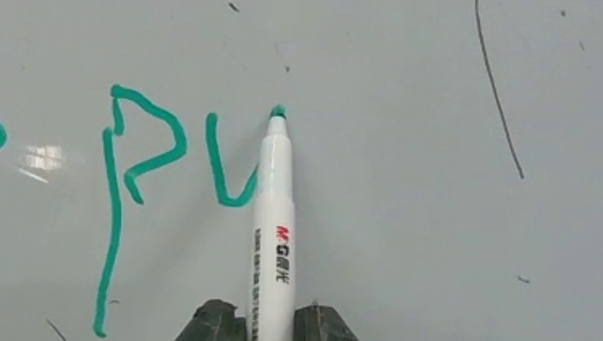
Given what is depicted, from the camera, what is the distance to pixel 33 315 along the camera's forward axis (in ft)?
0.653

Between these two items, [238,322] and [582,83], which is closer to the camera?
[238,322]

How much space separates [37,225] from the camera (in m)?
0.189

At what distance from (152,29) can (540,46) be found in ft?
0.332

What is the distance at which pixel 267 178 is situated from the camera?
164mm

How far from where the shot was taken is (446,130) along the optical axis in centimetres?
19.7

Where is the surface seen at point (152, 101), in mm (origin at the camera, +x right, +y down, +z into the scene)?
(-38, -18, 181)

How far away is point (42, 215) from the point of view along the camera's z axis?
0.188 metres

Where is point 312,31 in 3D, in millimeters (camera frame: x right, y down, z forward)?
(3, -35, 181)

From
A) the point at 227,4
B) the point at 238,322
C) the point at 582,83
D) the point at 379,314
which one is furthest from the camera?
the point at 379,314

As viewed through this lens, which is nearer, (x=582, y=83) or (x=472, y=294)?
(x=582, y=83)

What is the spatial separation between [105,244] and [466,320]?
0.115 m

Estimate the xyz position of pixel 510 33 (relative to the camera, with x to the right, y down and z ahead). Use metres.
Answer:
(0.054, -0.036, 0.188)

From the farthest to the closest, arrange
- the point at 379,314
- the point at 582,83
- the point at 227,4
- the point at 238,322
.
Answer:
1. the point at 379,314
2. the point at 582,83
3. the point at 227,4
4. the point at 238,322

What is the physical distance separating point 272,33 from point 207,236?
0.060 metres

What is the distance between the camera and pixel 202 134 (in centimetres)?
18.7

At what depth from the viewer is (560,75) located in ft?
0.638

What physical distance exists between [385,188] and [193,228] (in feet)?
0.183

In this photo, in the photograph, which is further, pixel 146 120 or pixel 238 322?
pixel 146 120

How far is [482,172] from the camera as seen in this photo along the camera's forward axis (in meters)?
0.203

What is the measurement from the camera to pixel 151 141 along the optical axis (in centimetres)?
18.6
